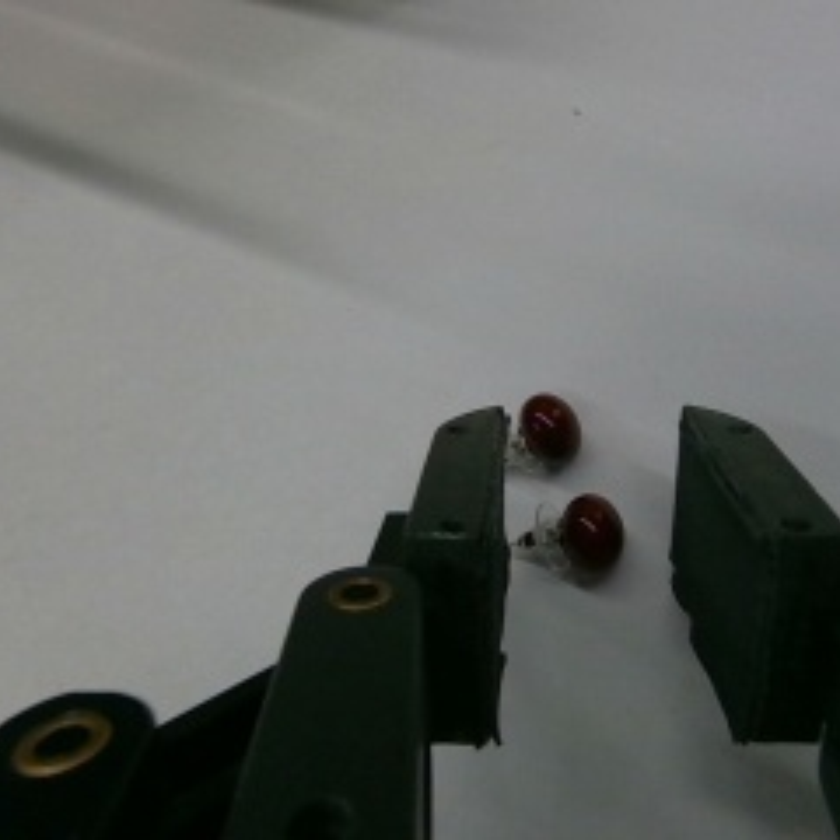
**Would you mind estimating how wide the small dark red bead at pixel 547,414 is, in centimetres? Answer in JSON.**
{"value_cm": 1}

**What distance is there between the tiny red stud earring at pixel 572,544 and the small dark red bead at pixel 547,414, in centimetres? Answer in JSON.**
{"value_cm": 2}

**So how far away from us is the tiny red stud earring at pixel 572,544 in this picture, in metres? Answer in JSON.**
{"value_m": 0.11}

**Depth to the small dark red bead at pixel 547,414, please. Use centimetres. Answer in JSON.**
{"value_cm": 12}

